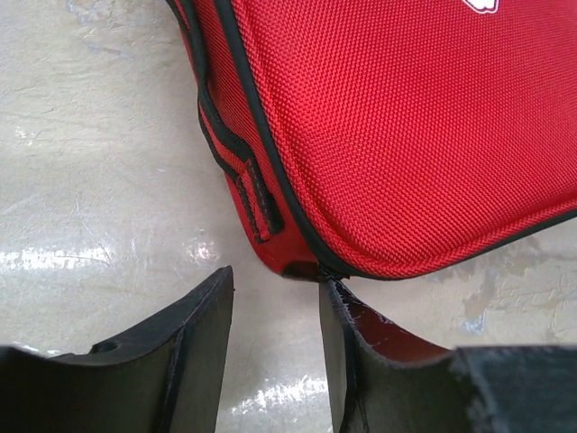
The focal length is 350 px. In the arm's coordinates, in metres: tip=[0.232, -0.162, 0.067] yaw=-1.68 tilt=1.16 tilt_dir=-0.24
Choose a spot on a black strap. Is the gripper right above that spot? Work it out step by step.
Black strap: pixel (261, 203)
Where the gripper would land: (251, 289)
Error right in the picture ≈ -0.010 m, ignoring height (the point only appears right of the landing spot because of the viewpoint)
Error up in the picture ≈ 0.027 m
Picture right, in the arm's axes = (cos(yaw), sin(yaw)) = (cos(-1.68), sin(-1.68)) = (-0.109, -0.994)
Picture up, in the arm's axes = (-sin(yaw), cos(yaw)) = (0.994, -0.109)
Move = error right * picture right + error up * picture up = -0.010 * (-0.109, -0.994) + 0.027 * (0.994, -0.109) = (0.028, 0.007) m
Target = tip + move = (0.232, -0.162) + (0.028, 0.007) = (0.260, -0.155) m
Length of the move = sqrt(0.028^2 + 0.007^2) = 0.029 m
Lined up (within 0.02 m)? 0.029 >= 0.02, so no
